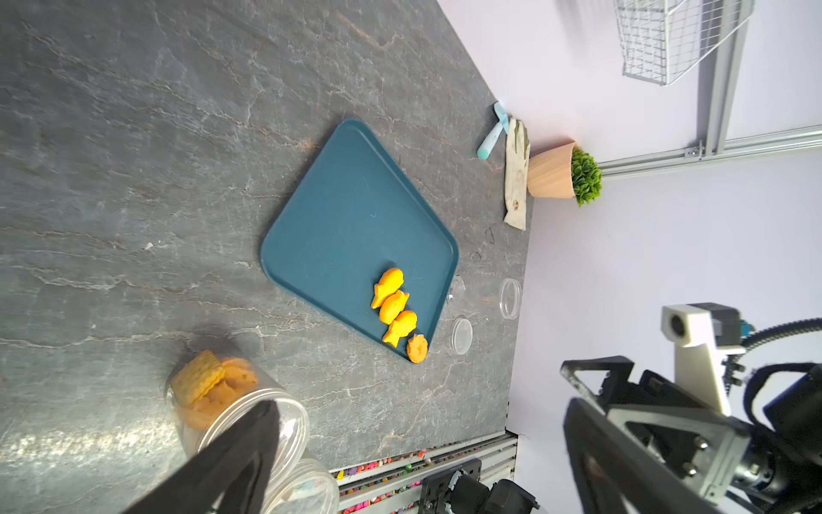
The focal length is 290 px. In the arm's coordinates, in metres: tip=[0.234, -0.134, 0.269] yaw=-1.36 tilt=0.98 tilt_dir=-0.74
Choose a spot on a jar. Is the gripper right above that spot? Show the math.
Jar: at (235, 381)
Where the gripper would land: (197, 322)
Offset right in the picture ≈ 0.014 m
Offset up in the picture ≈ -0.040 m
Picture right, in the arm's axes = (cos(yaw), sin(yaw)) = (cos(-1.36), sin(-1.36)) = (0.209, -0.978)
Picture up, in the arm's axes = (-sin(yaw), cos(yaw)) = (0.978, 0.209)
Move = offset right * picture right + offset up * picture up = 0.014 * (0.209, -0.978) + (-0.040) * (0.978, 0.209) = (-0.036, -0.022) m
New position = tip + move = (0.234, -0.134) + (-0.036, -0.022) = (0.198, -0.156) m
Length of the move = sqrt((-0.036)^2 + (-0.022)^2) = 0.042 m
Lined up (within 0.02 m)? 0.042 >= 0.02, so no
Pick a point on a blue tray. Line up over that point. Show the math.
Blue tray: at (358, 223)
Where the gripper would land: (197, 322)
Offset right in the picture ≈ 0.168 m
Offset up in the picture ≈ 0.096 m
Picture right, in the arm's axes = (cos(yaw), sin(yaw)) = (cos(-1.36), sin(-1.36)) = (0.209, -0.978)
Picture up, in the arm's axes = (-sin(yaw), cos(yaw)) = (0.978, 0.209)
Move = offset right * picture right + offset up * picture up = 0.168 * (0.209, -0.978) + 0.096 * (0.978, 0.209) = (0.129, -0.144) m
New position = tip + move = (0.234, -0.134) + (0.129, -0.144) = (0.363, -0.278) m
Length of the move = sqrt(0.129^2 + (-0.144)^2) = 0.193 m
Already lined up (within 0.02 m)? 0.193 >= 0.02, so no
